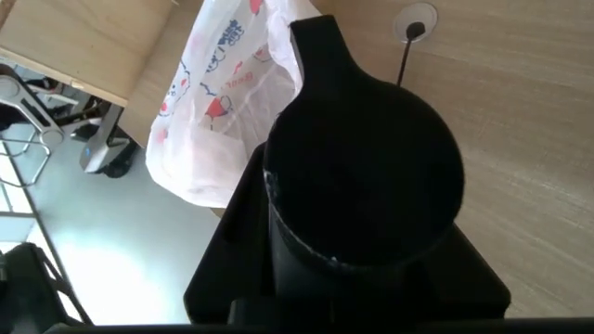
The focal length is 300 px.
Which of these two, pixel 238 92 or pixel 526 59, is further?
pixel 238 92

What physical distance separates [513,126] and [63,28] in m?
0.801

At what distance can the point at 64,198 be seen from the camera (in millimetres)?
2160

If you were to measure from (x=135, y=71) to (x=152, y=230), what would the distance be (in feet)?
3.630

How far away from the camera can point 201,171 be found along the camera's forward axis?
1.534 ft

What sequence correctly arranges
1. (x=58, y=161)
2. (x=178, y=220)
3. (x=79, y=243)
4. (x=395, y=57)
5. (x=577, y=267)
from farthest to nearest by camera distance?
(x=58, y=161)
(x=79, y=243)
(x=178, y=220)
(x=395, y=57)
(x=577, y=267)

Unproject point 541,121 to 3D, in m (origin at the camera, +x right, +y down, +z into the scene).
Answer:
(0.254, -0.047, 0.315)

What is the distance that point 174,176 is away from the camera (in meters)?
0.440

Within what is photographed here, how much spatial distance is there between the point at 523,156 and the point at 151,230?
1.686 m

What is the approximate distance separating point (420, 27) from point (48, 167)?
2956 millimetres

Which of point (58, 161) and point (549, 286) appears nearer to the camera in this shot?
point (549, 286)

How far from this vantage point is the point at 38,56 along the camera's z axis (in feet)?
2.018

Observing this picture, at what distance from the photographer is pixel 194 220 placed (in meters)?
1.492

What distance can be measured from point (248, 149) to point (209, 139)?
6.4cm

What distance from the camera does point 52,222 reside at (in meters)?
2.160

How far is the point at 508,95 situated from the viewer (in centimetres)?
33.7

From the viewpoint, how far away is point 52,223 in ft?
7.074

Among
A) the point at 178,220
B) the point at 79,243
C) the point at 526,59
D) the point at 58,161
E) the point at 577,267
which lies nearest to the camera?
the point at 577,267

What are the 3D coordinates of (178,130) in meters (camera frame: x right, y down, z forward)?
(-0.174, -0.053, 0.450)

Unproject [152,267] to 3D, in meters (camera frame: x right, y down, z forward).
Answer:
(-0.732, 0.518, 1.541)

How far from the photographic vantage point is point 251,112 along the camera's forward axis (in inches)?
20.54

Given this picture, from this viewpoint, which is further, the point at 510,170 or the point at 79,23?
the point at 79,23

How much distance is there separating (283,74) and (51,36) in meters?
0.496
